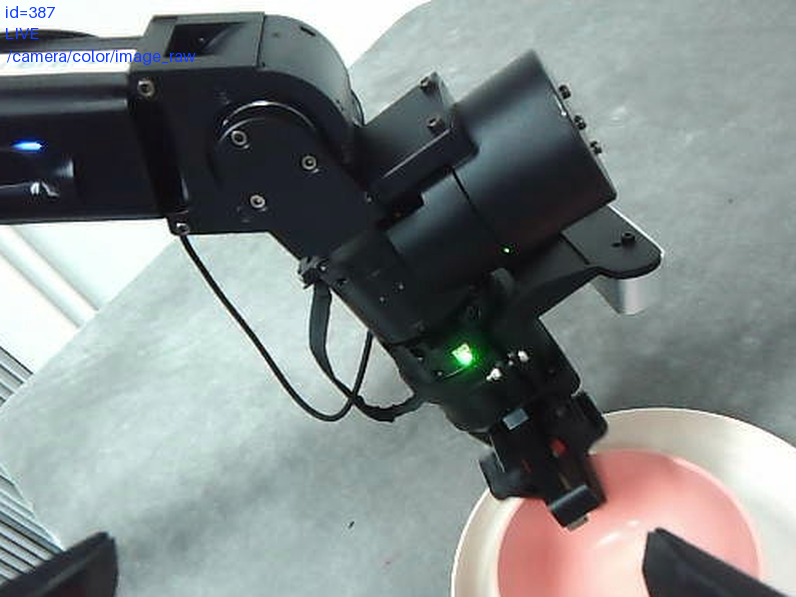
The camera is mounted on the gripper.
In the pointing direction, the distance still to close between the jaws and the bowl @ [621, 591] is 20.4 cm.
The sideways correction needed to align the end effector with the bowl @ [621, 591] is 12.5 cm to the right.
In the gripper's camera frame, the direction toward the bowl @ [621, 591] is down.
